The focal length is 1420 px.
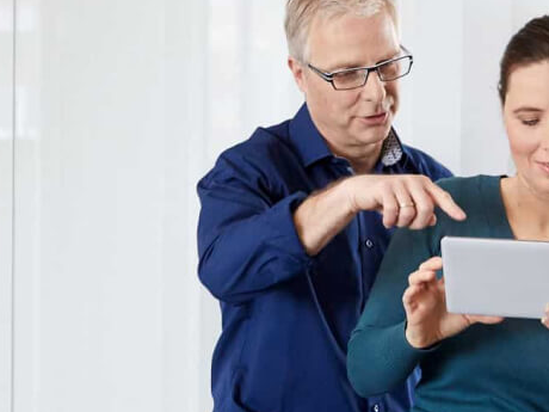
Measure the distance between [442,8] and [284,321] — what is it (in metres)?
0.67

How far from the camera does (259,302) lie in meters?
2.37

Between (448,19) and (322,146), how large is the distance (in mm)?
405

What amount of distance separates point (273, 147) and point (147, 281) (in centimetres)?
79

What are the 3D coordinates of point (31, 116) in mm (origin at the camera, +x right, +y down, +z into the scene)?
(-567, -209, 3300)

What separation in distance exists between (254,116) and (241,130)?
4cm

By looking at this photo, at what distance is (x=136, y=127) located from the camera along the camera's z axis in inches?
121

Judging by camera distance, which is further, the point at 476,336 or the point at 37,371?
the point at 37,371

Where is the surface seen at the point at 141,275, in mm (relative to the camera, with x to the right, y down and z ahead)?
(-290, 150, 3093)

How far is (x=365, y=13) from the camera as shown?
2.37 meters

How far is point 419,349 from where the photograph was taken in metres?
2.05

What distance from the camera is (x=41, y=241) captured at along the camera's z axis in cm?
331

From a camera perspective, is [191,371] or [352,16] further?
[191,371]

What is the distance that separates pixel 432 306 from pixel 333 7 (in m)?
0.61

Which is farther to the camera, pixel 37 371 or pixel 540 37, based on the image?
pixel 37 371

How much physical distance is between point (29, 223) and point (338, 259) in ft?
3.91

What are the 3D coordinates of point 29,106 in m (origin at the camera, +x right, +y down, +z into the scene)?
(-0.57, -0.23, 3.30)

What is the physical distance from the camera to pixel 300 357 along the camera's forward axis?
2331 mm

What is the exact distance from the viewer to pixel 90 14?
316cm

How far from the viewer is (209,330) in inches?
118

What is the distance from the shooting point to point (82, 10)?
317 cm
